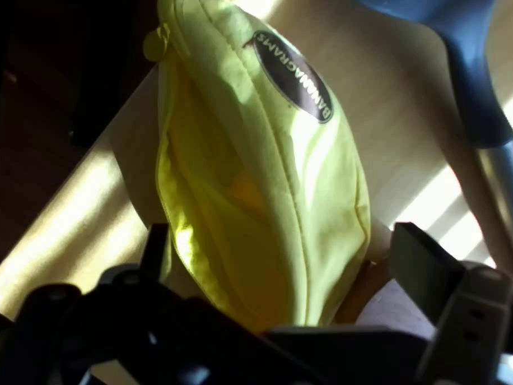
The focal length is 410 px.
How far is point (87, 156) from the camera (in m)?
0.229
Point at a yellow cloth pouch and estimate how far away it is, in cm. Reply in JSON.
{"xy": [261, 178], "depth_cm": 18.6}
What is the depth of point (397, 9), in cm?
18.6
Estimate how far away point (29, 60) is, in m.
0.953
